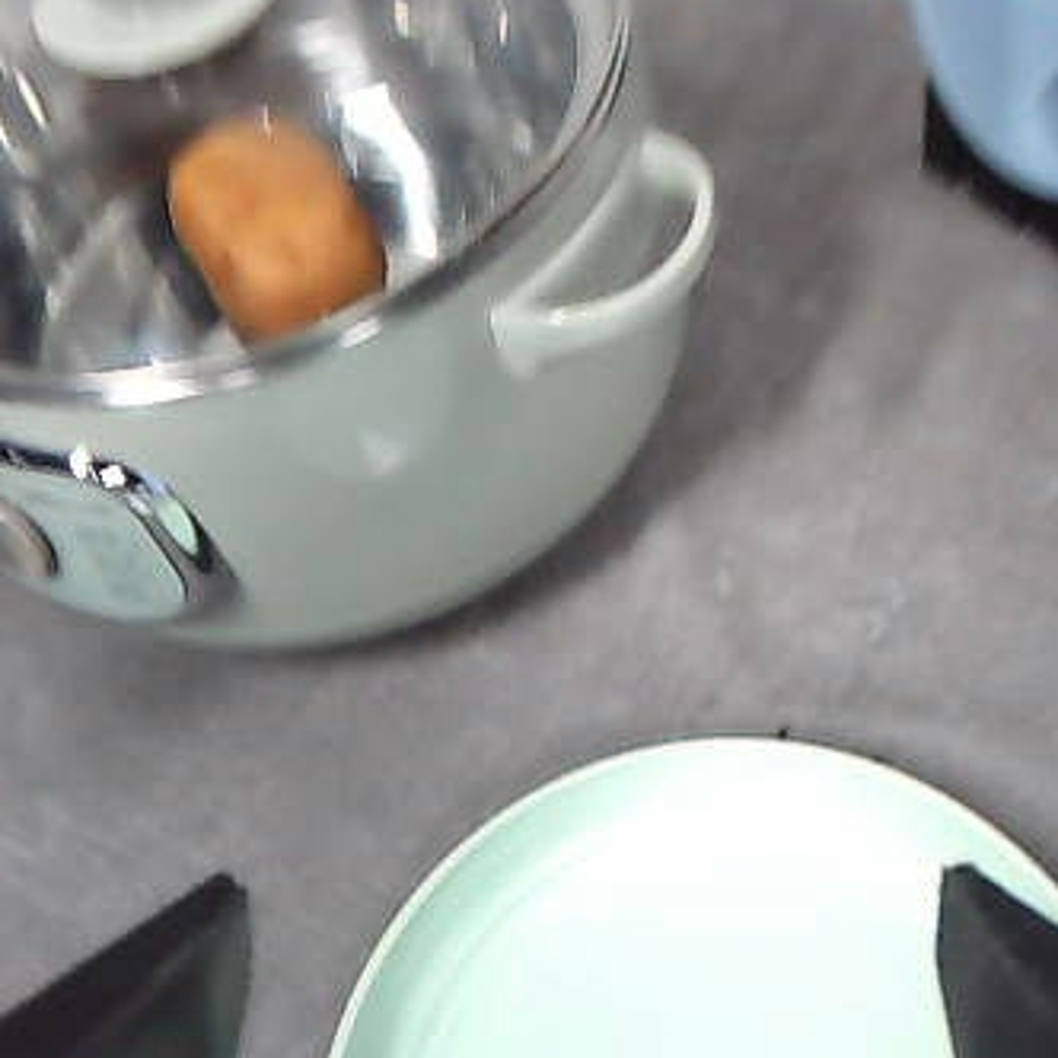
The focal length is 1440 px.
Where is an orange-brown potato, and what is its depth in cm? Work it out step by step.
Pixel: (282, 240)
Endpoints: (196, 263), (346, 179)
Apparent span = √((346 - 196)² + (263 - 179)²) = 172 px
True span ≈ 5.4 cm
Distance = focal length · true span / apparent span = 1440 · 5.4 / 172 = 45.2 cm
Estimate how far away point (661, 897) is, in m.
0.39
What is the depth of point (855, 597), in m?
0.44
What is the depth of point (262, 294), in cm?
43.3
